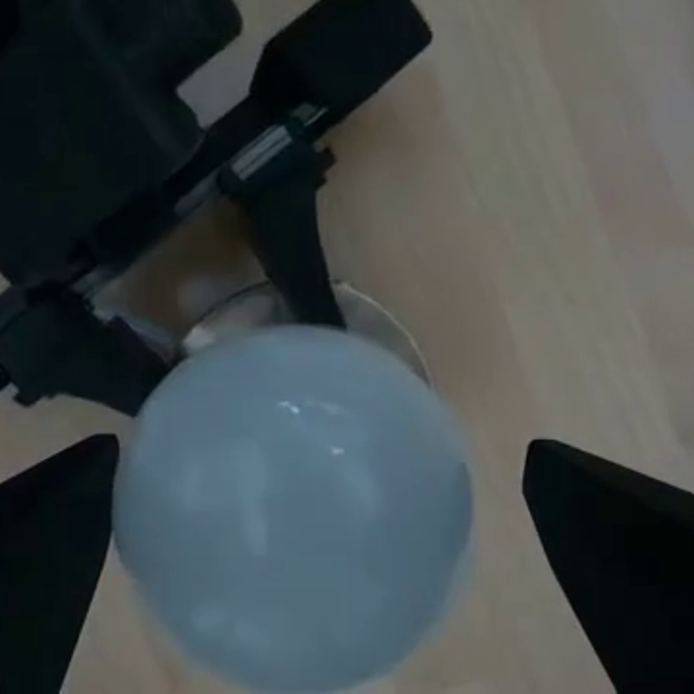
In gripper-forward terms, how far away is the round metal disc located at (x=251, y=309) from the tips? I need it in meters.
About 0.135 meters
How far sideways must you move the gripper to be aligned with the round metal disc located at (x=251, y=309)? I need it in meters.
0.014 meters left
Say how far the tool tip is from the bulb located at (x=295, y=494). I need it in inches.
About 0.6 inches
